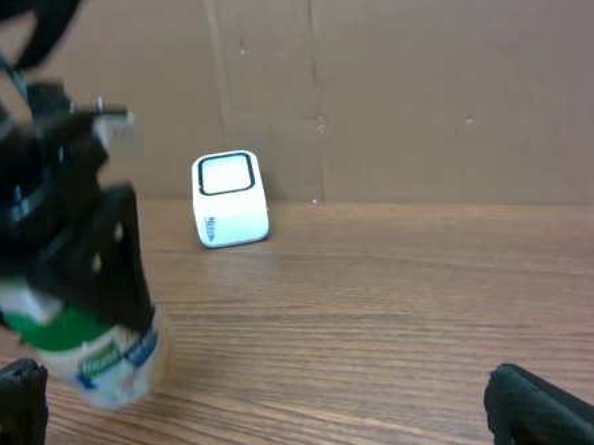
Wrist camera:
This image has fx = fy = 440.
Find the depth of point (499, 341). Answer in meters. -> 0.356 meters
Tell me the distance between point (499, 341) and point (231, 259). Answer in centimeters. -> 29.6 centimeters
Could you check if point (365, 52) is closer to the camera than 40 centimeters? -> Nope
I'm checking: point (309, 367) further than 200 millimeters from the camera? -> Yep
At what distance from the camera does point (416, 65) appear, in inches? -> 21.2 inches
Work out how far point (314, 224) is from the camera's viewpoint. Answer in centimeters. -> 58.5 centimeters
